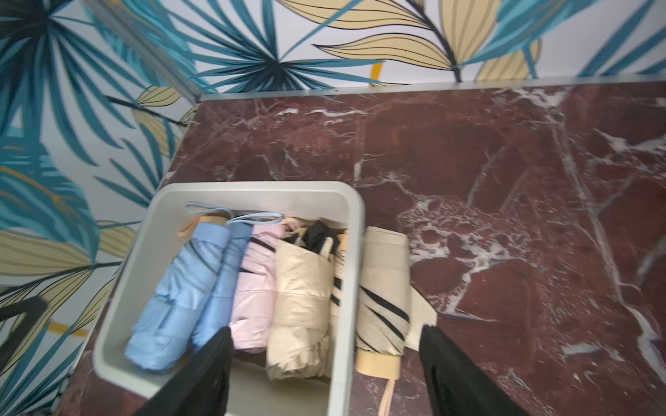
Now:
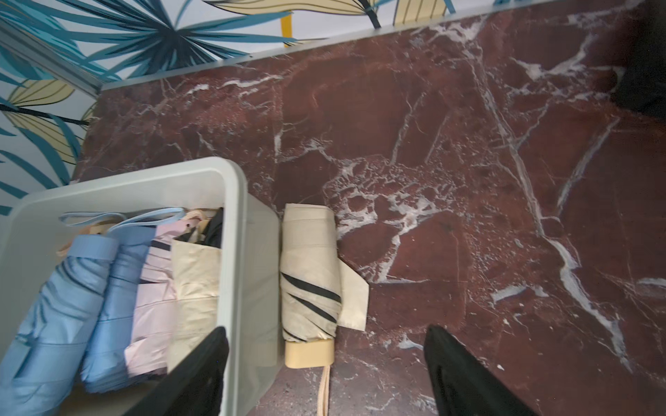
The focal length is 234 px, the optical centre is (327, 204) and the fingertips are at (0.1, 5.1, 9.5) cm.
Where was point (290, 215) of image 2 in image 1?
[372, 237]
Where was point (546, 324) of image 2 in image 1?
[620, 388]
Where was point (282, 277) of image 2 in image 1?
[361, 290]
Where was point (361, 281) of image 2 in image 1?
[429, 309]
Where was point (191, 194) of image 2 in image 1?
[289, 204]
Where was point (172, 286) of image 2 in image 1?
[270, 279]
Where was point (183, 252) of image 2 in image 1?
[291, 253]
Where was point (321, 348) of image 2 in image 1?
[390, 363]
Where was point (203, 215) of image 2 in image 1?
[298, 223]
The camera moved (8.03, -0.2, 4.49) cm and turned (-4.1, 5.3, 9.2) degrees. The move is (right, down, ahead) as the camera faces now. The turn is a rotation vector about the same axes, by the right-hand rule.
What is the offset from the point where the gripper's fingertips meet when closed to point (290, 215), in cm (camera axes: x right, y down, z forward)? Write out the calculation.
In image 1: (372, 237)
Lens distortion: small
With the camera's turn undone = (372, 237) rotated by (4.1, -5.3, -9.2) degrees = (353, 214)
Shift in x = 353 - 290 = 63 px
Pixels from centre = 353 - 327 = 26 px
Depth = (focal length * move right - pixels from centre * move ahead) / shift = (234 * 8.03 - 26 * 4.49) / 63 = (1879.02 - 116.74) / 63 = 1762.28 / 63 = 28.0 cm
Right of the camera ~ -4.3 cm
Down from the camera ~ 1.2 cm
From the fingertips = (right, down, depth) - fingertips = (-4.3, 1.2, 28.0) - (0.1, 5.1, 9.5) = (-4.4, -3.9, 18.5) cm
Between the fingers? no
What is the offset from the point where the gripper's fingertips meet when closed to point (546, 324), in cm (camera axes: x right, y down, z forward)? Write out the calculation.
In image 1: (620, 388)
Lens distortion: small
With the camera's turn undone = (620, 388) rotated by (4.1, -5.3, -9.2) degrees = (580, 306)
Shift in x = 580 - 546 = 34 px
Pixels from centre = 580 - 327 = 253 px
Depth = (focal length * move right - pixels from centre * move ahead) / shift = (234 * 8.03 - 253 * 4.49) / 34 = (1879.02 - 1135.97) / 34 = 743.05 / 34 = 21.9 cm
Right of the camera ~ 20.6 cm
Down from the camera ~ 10.4 cm
From the fingertips = (right, down, depth) - fingertips = (20.6, 10.4, 21.9) - (0.1, 5.1, 9.5) = (20.5, 5.3, 12.4) cm
Between the fingers? no
